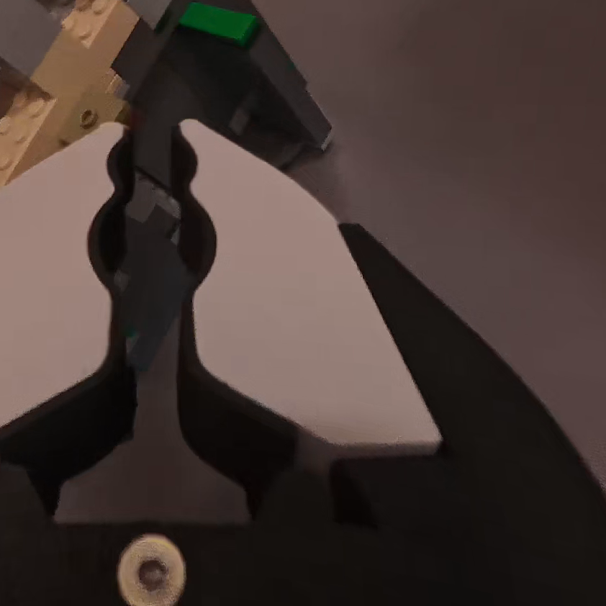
**Question:** As seen in the photo, which lies farther from the camera: pixel (424, 472) or pixel (479, 325)?
**Answer:** pixel (479, 325)

**Question:** Can you see whether pixel (109, 369) or pixel (182, 445) is farther from the camera?
**Answer:** pixel (182, 445)

**Question:** What is the distance between pixel (109, 369) and pixel (337, 153), measured point to point? Answer in m.
**Answer:** 0.155

